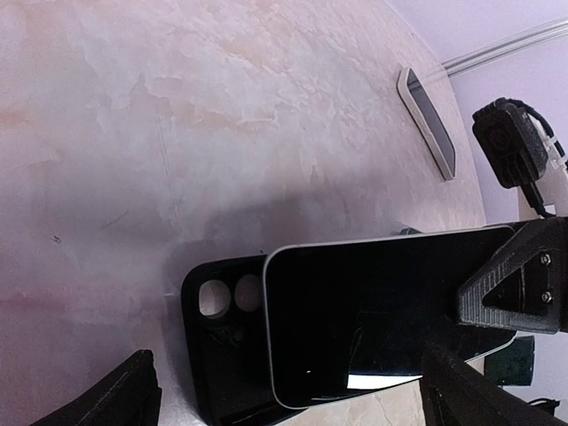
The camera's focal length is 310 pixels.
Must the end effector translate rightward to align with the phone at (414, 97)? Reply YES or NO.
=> YES
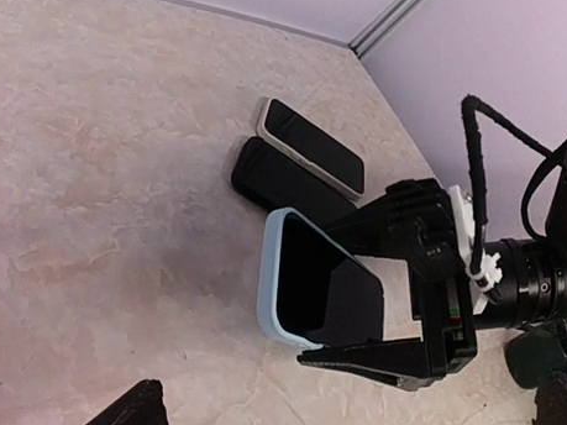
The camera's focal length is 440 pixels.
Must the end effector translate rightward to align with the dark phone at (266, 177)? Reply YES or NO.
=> NO
